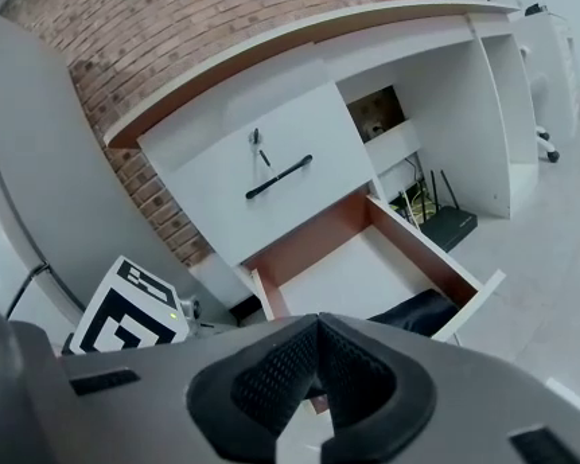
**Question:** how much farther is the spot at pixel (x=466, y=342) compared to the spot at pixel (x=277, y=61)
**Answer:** 133 mm

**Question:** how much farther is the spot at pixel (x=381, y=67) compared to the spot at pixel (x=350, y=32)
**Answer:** 355 mm

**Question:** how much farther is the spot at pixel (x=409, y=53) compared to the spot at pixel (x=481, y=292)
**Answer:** 83 mm

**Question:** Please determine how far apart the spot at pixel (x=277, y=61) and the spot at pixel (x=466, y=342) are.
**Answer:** 767 mm

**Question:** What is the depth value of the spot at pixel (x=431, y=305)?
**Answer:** 269 mm

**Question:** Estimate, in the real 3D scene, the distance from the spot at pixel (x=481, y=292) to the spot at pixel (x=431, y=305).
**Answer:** 84 mm

